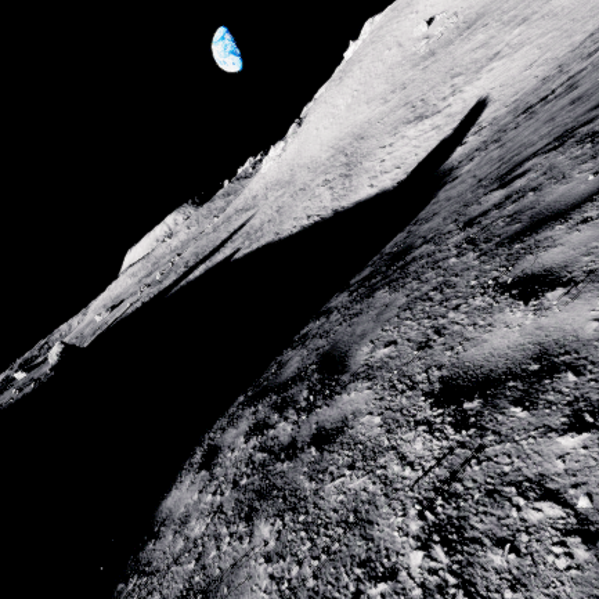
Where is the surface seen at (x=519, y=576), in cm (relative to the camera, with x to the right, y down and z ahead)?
(82, 102, 166)

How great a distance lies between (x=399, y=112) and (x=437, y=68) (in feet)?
20.8

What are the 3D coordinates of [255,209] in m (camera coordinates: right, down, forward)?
(-7.46, -15.60, 75.41)

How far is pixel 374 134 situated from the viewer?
4700 centimetres

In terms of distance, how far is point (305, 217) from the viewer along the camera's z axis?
4385 cm

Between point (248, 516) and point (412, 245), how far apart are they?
602cm

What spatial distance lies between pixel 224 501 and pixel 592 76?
42.1ft

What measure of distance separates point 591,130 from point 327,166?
51.3m

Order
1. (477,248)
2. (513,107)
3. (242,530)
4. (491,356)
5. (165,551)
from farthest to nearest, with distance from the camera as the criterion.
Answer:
(513,107) → (477,248) → (165,551) → (242,530) → (491,356)

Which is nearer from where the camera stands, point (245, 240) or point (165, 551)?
point (165, 551)

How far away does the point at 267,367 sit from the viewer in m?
7.99

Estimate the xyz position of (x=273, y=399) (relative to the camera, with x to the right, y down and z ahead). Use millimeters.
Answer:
(-318, 1224, 5576)

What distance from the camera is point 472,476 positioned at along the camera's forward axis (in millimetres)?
2205

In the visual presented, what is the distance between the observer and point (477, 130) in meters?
25.0

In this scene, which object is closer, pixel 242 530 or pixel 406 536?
pixel 406 536

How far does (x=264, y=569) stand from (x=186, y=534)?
1547 millimetres

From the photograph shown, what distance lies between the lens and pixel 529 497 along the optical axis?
1885 millimetres

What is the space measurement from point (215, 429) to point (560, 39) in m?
28.9

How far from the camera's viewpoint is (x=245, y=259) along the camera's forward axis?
48368 mm

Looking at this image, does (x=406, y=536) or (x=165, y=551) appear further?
(x=165, y=551)

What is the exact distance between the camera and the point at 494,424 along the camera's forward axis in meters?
2.38

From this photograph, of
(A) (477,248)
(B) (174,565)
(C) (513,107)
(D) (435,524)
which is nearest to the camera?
(D) (435,524)

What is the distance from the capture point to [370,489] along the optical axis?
107 inches
